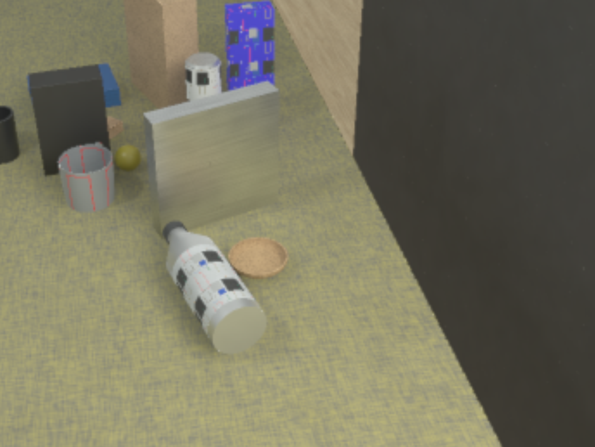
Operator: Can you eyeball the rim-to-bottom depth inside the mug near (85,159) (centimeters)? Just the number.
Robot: 6.1
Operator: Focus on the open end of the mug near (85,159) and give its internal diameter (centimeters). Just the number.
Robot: 7.3
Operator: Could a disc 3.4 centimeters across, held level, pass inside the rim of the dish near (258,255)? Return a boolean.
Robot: true
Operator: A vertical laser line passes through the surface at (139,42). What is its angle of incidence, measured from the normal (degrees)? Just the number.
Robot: 90
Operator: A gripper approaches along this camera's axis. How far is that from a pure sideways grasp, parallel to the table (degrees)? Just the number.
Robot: 37
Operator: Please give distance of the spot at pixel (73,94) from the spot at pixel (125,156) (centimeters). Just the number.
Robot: 12.0
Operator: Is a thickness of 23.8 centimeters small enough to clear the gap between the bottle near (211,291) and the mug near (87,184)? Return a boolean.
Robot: false
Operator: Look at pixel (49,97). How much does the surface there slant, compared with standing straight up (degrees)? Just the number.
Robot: 0
